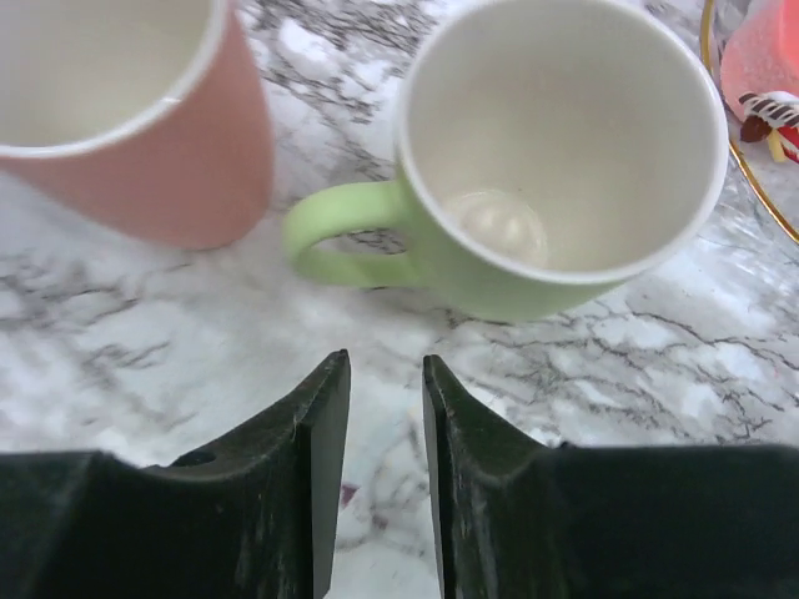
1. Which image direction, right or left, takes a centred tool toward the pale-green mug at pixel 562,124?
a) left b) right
b)
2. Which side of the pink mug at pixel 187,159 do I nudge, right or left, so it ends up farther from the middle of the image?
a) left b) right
b)
